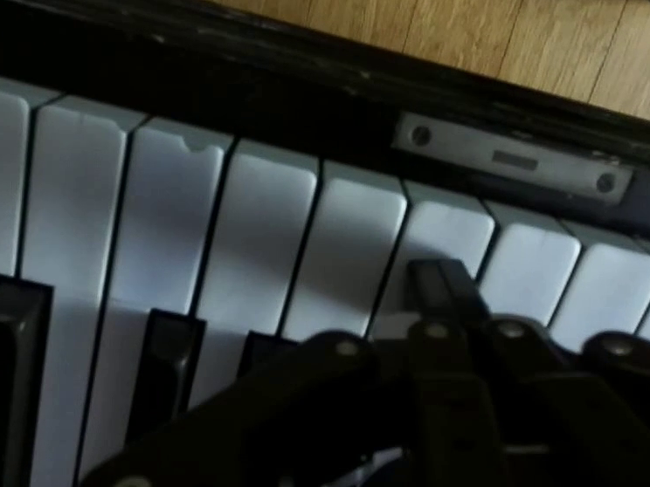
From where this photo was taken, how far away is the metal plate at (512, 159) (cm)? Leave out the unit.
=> 17.9
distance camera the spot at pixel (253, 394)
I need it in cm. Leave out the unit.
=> 10.6
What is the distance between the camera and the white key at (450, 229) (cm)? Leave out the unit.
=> 16.5
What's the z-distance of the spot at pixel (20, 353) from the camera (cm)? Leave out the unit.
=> 16.6
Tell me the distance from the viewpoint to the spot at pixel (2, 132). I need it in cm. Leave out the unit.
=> 15.3
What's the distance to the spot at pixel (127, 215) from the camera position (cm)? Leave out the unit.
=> 16.2
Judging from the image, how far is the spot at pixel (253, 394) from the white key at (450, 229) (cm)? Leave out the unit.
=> 7.9
